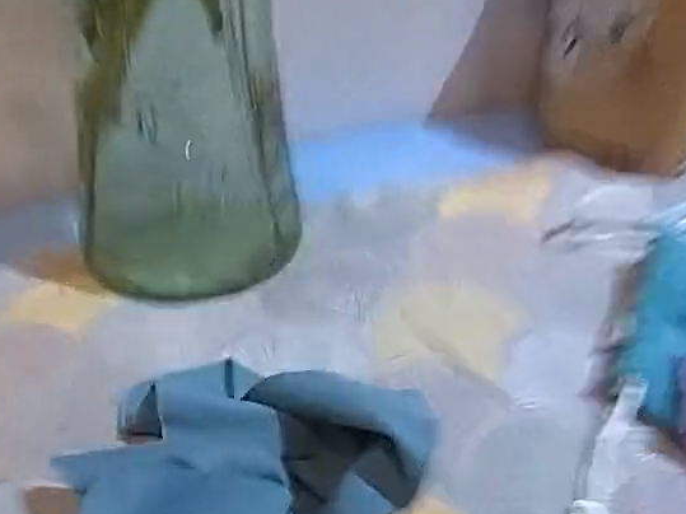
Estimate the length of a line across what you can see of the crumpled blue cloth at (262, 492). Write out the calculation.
Real size ≈ 9.5 cm
Edges: (58, 476), (410, 504)
Size in pixels = √((410 − 58)² + (504 − 476)²) = 353 px
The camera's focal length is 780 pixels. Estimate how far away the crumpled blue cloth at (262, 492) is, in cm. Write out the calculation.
Depth = focal length × real size ÷ size in pixels = 780 × 9.5 ÷ 353 = 21.0 cm
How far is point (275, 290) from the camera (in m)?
0.292
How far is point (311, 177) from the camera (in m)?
0.354
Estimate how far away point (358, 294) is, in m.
0.287
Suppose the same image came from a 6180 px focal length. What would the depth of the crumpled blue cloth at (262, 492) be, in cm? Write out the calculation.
Depth = focal length × real size ÷ size in pixels = 6180 × 9.5 ÷ 353 = 166.3 cm
